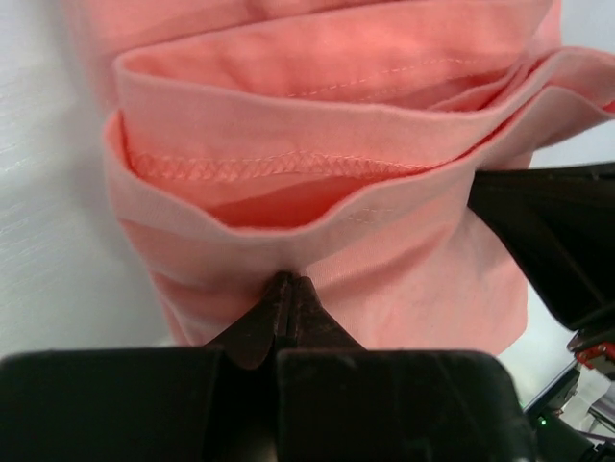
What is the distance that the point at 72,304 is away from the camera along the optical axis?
11.0 cm

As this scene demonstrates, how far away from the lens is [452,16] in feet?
0.424

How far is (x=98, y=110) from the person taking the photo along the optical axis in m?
0.094

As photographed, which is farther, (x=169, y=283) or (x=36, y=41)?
(x=169, y=283)

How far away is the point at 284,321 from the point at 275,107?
5.9 cm

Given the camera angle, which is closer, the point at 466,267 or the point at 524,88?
the point at 524,88

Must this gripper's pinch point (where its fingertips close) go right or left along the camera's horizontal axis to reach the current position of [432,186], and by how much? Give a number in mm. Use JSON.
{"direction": "right", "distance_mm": 53}

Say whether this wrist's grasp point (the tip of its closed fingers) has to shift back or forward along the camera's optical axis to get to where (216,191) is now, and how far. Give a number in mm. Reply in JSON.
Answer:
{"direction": "back", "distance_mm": 37}

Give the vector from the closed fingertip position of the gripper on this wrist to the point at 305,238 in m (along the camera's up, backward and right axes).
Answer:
(0.016, 0.026, 0.004)

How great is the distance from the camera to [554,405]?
520 mm

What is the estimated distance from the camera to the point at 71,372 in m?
0.033

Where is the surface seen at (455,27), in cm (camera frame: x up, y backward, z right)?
(7.4, -13.1, 5.1)

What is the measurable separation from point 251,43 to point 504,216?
0.418 ft

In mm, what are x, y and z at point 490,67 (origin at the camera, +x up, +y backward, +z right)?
(65, -143, 69)

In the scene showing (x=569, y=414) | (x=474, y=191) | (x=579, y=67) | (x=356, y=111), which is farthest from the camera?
(x=569, y=414)

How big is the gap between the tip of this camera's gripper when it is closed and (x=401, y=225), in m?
0.047

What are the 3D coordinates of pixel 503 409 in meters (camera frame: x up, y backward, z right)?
(-0.014, -0.031, 0.016)

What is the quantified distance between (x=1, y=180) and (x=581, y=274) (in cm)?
18.9

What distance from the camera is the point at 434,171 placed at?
139mm

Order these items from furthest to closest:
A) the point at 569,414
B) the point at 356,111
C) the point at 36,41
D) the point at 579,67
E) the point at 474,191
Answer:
the point at 569,414, the point at 474,191, the point at 579,67, the point at 356,111, the point at 36,41

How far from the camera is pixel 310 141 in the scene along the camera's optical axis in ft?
0.381

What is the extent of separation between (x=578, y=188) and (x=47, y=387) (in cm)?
16.3

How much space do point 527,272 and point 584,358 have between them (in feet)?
0.128

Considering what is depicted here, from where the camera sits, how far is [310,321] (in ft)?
0.301

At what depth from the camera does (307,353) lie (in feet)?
0.112

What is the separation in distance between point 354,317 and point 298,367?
122 millimetres

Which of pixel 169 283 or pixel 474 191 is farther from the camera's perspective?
pixel 474 191
